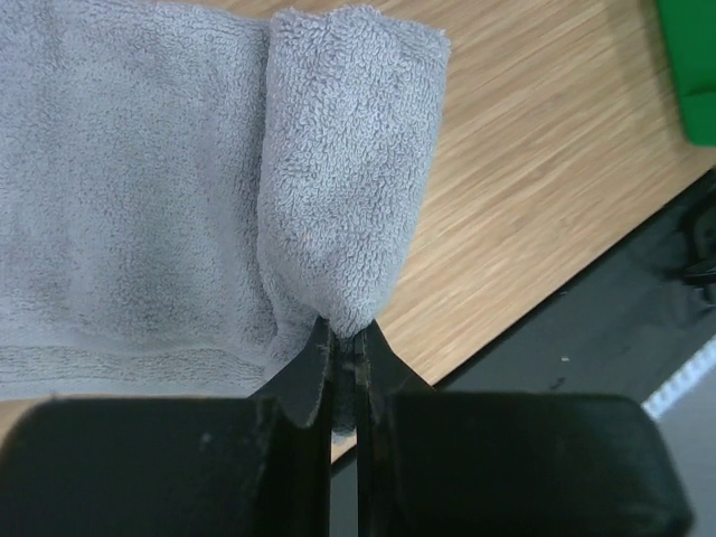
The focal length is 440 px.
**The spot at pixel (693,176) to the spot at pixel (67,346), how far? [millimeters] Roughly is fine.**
about 338 millimeters

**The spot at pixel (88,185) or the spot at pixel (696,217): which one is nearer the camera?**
the spot at pixel (88,185)

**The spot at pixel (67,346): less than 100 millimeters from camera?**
no

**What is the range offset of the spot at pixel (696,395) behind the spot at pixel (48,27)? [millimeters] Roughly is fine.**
about 171 millimeters

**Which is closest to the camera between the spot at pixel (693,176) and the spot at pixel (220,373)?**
the spot at pixel (220,373)

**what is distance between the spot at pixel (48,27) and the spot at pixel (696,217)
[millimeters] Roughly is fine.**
about 333 millimeters

